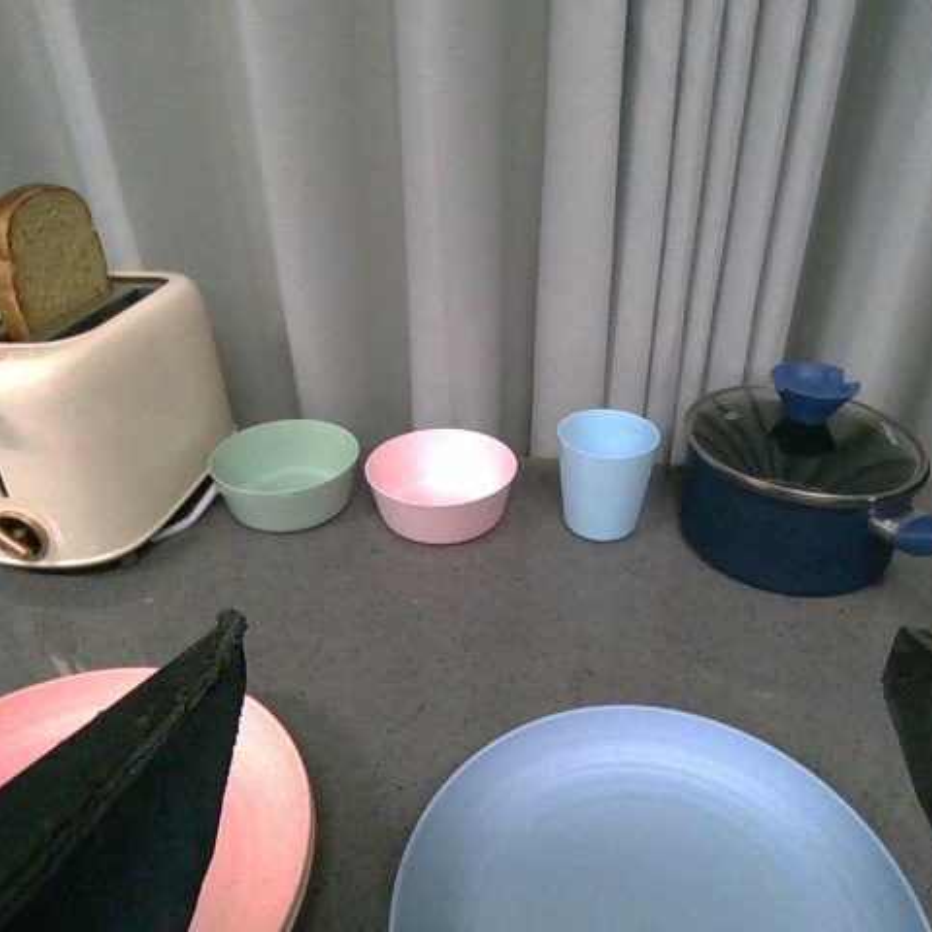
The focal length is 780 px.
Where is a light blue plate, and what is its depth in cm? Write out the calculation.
Pixel: (653, 828)
Opposite edges: (420, 818), (861, 818)
Size in the image = 861 - 420 = 441 px
Real size: about 20.6 cm
Depth = focal length * real size / size in the image = 780 * 20.6 / 441 = 36.4 cm
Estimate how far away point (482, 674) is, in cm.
47.2
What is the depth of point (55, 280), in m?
0.550
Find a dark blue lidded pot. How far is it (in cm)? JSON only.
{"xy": [804, 486], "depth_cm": 50.1}
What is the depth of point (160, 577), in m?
0.549
